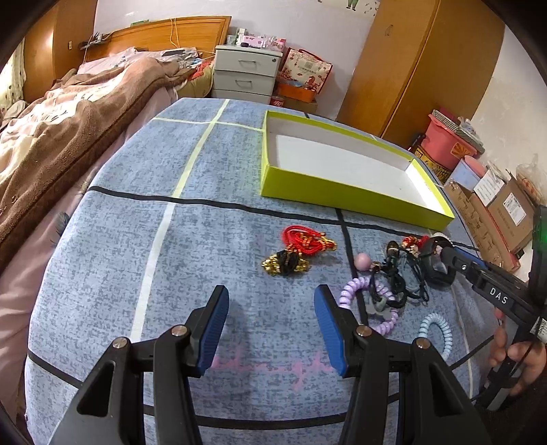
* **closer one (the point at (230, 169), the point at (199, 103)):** point at (230, 169)
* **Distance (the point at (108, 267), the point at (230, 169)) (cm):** 14.9
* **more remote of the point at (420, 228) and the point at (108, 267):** point at (420, 228)
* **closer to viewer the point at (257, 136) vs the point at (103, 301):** point at (103, 301)
